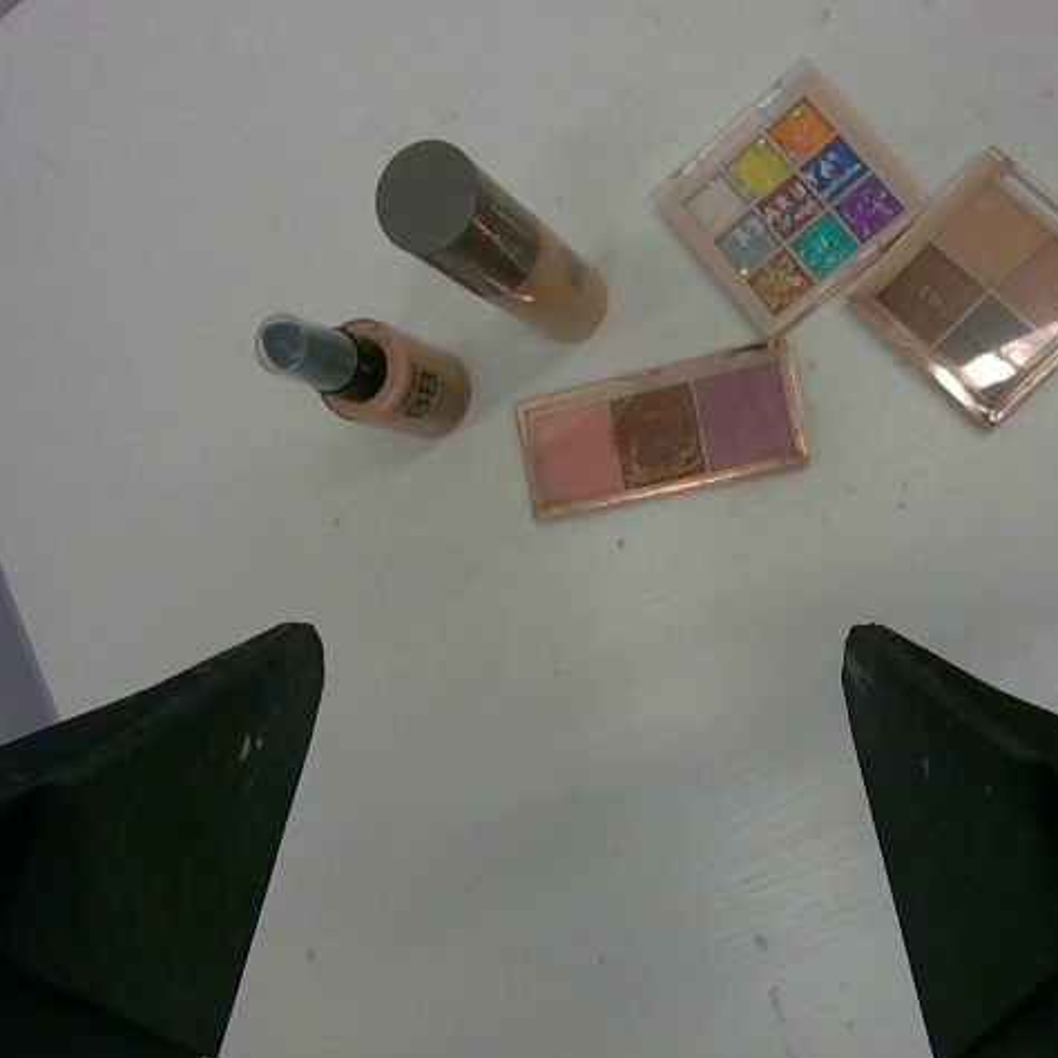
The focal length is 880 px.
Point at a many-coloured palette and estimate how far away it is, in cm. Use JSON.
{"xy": [793, 199], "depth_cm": 30.8}
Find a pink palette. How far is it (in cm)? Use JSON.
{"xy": [713, 418], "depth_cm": 31.5}
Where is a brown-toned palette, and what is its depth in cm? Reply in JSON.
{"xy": [1001, 280], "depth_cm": 28.8}
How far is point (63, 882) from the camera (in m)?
0.08
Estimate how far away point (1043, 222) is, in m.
0.29
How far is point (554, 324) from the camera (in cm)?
31.2
